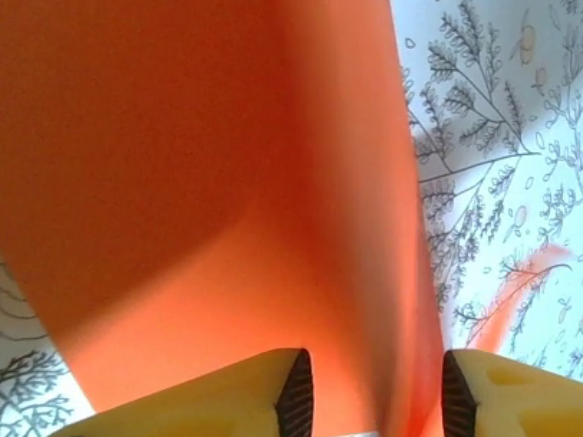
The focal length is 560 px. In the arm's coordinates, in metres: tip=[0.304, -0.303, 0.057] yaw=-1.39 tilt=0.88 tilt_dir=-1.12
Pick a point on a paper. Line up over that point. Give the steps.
Paper: at (161, 82)
Spot straight below the gripper: (231, 301)
Error right in the image ≈ -0.012 m
Error up in the image ≈ 0.047 m
Image right, in the arm's axes = (cos(yaw), sin(yaw)) = (cos(-1.39), sin(-1.39)) = (0.180, -0.984)
Image up, in the arm's axes = (-sin(yaw), cos(yaw)) = (0.984, 0.180)
Move = error right · image right + error up · image up = -0.012 · (0.180, -0.984) + 0.047 · (0.984, 0.180) = (0.044, 0.020) m
Target = tip + move = (0.304, -0.303) + (0.044, 0.020) = (0.348, -0.283) m
Distance to move = √(0.044² + 0.020²) = 0.048 m
Lined up before the move (within 0.02 m)? 0.048 ≥ 0.02, so no
